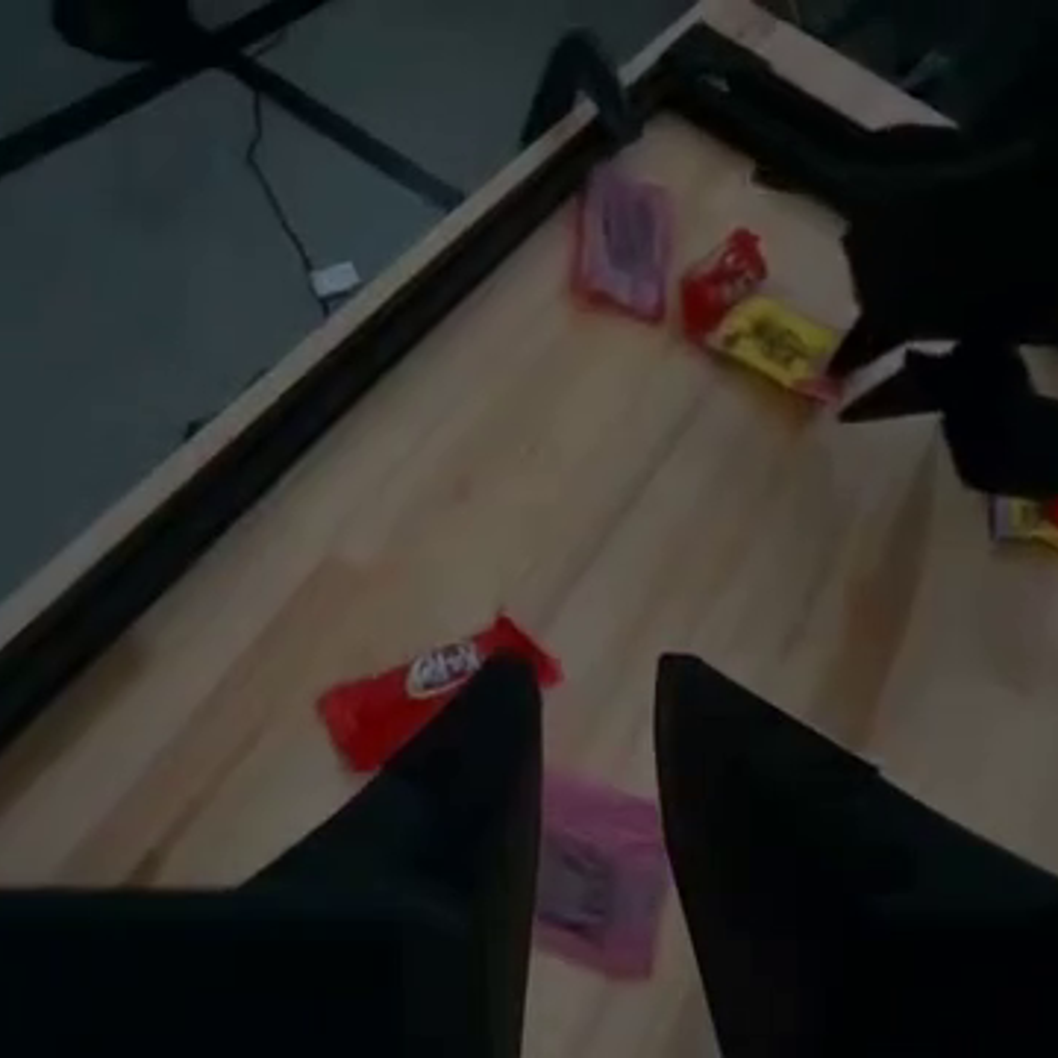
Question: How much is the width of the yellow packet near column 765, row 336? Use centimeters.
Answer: 6.2

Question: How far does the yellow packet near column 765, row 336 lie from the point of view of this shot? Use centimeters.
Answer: 53.5

